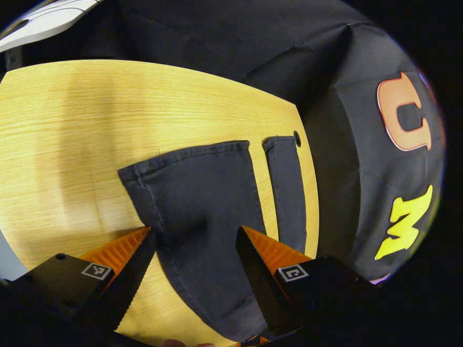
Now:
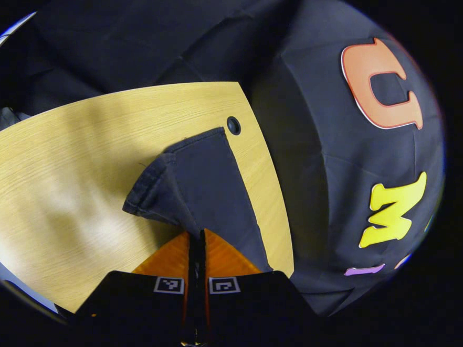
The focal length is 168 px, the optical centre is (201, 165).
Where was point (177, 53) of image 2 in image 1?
[245, 71]
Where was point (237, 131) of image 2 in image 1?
[299, 144]
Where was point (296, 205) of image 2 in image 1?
[329, 220]
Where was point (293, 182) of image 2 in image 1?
[331, 197]
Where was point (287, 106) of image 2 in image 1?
[335, 129]
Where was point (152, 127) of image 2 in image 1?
[257, 119]
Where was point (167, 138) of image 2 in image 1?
[266, 131]
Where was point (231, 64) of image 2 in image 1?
[290, 88]
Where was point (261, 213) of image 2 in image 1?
[309, 220]
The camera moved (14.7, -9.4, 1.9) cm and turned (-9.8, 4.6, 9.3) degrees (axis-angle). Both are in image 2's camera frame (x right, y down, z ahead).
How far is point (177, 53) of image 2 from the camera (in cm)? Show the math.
In image 1: (245, 71)
Lens distortion: too large to triangulate
Estimated depth ≈ 48.7 cm
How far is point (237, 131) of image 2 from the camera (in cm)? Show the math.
In image 1: (299, 144)
Lens distortion: too large to triangulate
Estimated depth ≈ 42.7 cm
